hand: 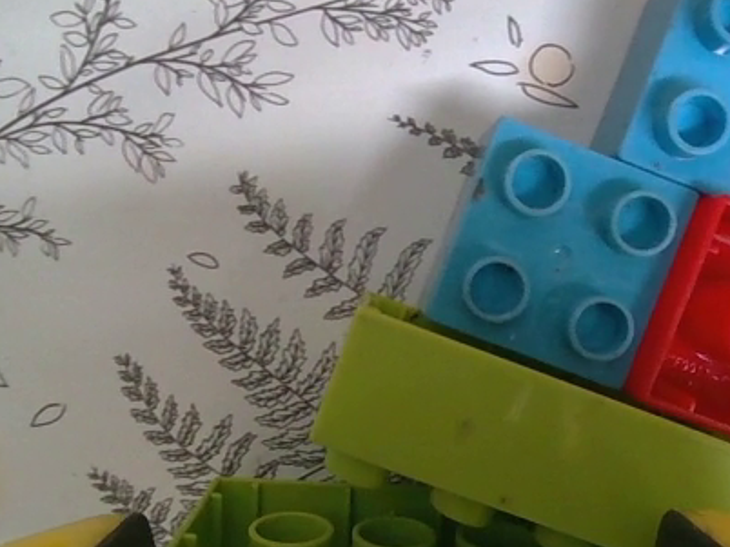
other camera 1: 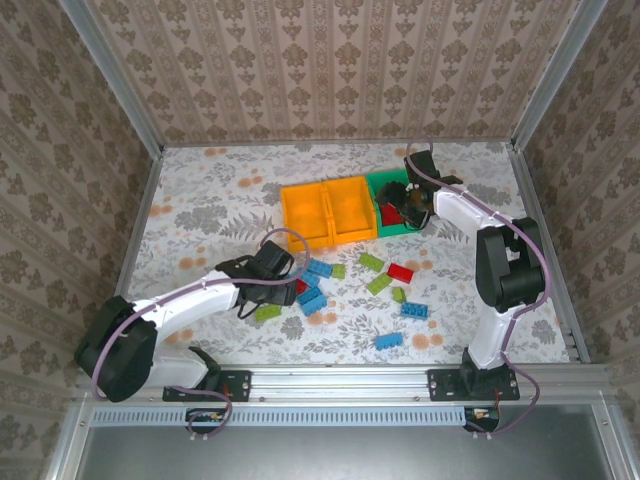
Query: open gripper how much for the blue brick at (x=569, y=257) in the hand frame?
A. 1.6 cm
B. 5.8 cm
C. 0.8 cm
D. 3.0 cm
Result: D
